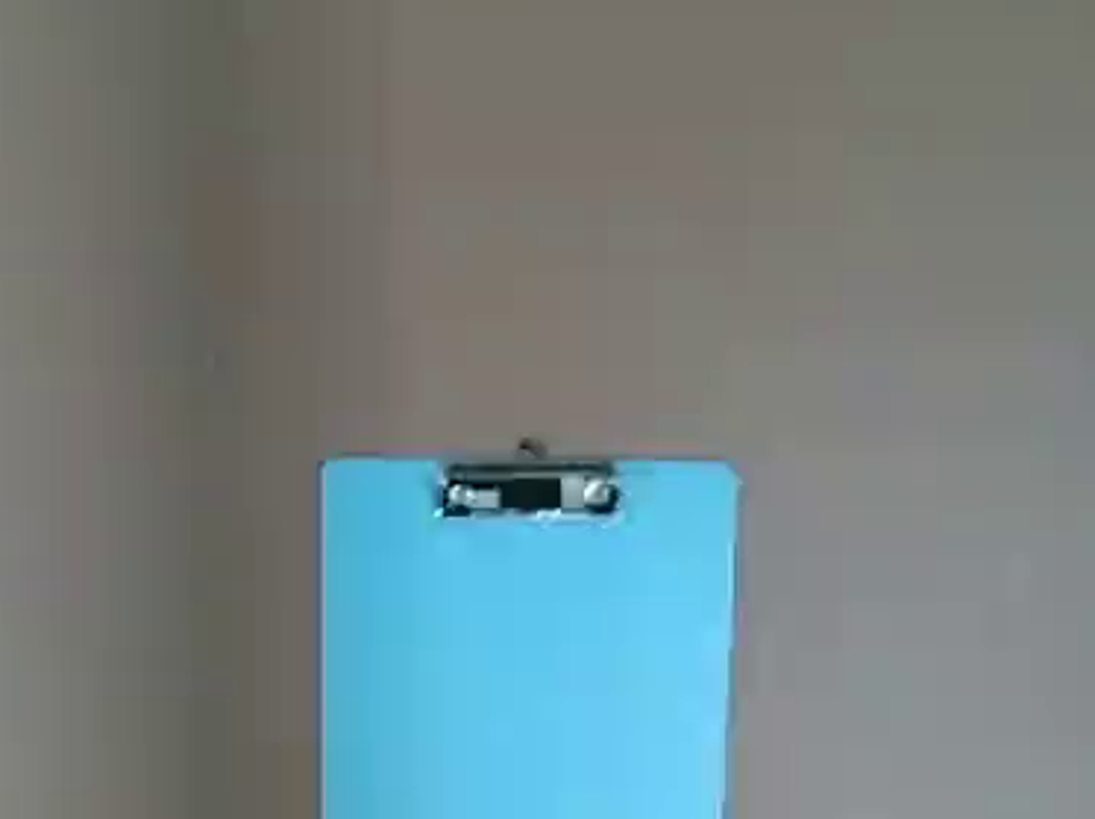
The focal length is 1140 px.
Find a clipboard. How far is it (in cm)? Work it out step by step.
Position in the image: (526, 614)
Edge pixels: (324, 733), (729, 733)
Size in pixels = 729 - 324 = 405 px
Actual size ≈ 22.3 cm
Distance from the camera = focal length * actual size / size in pixels = 1140 * 22.3 / 405 = 62.8 cm
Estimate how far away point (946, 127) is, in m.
0.591
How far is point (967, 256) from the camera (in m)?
0.599
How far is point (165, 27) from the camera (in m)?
0.575
